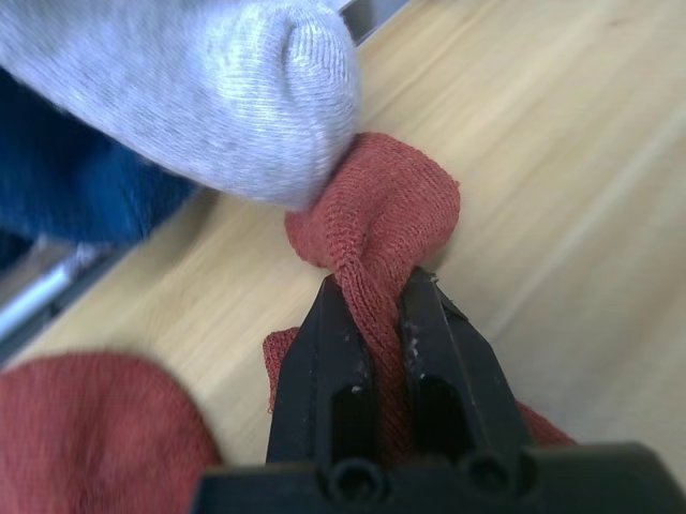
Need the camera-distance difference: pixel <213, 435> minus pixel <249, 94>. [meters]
0.030
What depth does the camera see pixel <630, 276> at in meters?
0.115
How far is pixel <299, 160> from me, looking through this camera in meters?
0.089
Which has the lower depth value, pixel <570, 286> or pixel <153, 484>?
pixel <153, 484>
